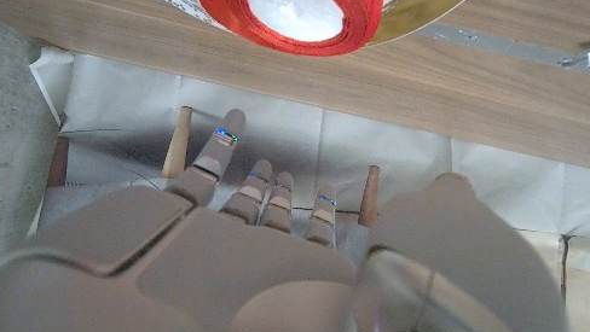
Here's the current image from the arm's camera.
Prompt: Looking at this photo, what's the depth of the point at (34,204)?
Response: Around 524 millimeters.

Prompt: Given 300 millimeters, is the point at (261,80) nearer the camera than that? Return a boolean.
Response: false

Prompt: which of the point at (166,29) and the point at (375,184) does the camera see from farther away
Response: Farther: the point at (375,184)

Prompt: Please compare the point at (515,79) and the point at (372,188) and say which is nearer to the camera.
Response: Should be the point at (515,79).

Prompt: How much distance separates the camera from the point at (416,122)?
Response: The depth is 428 millimeters.

Prompt: How distant is the point at (34,204) from the point at (416,122)?
Response: They're about 690 millimeters apart.

Prompt: need distance the point at (375,184) to the point at (515,79)
Response: About 256 millimeters.

